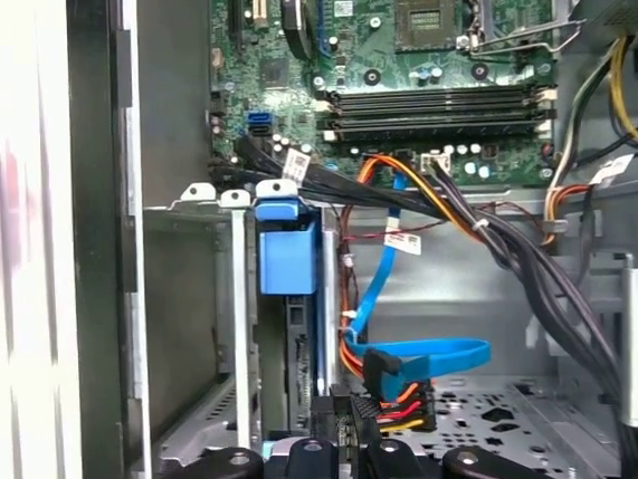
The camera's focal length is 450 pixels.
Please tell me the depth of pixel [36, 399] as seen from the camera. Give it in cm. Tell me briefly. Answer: The estimated depth of pixel [36, 399] from the camera is 37.2 centimetres.
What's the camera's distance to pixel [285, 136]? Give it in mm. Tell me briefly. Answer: The estimated depth of pixel [285, 136] from the camera is 327 millimetres.
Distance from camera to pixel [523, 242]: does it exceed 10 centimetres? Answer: yes
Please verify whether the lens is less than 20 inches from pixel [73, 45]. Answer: yes
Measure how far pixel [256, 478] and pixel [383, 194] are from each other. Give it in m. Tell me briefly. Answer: The actual distance between pixel [256, 478] and pixel [383, 194] is close to 0.186 metres.
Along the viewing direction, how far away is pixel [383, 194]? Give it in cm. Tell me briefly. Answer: The camera sees pixel [383, 194] at a depth of 26.1 centimetres.
